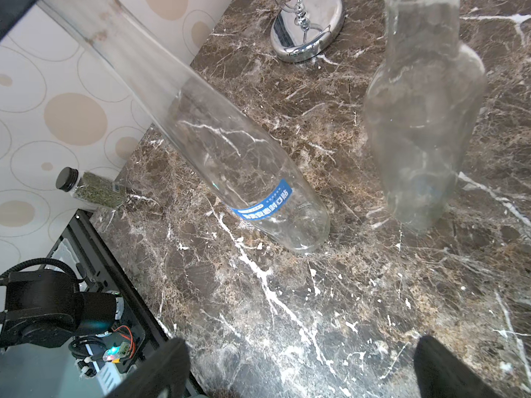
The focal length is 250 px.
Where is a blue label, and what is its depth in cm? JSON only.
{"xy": [266, 208], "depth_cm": 20.6}
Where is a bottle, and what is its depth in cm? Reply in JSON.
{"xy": [425, 92], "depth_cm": 11.8}
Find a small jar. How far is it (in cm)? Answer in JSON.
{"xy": [90, 188], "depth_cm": 48.3}
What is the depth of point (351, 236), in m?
0.321
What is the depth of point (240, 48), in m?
0.546
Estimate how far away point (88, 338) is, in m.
0.417
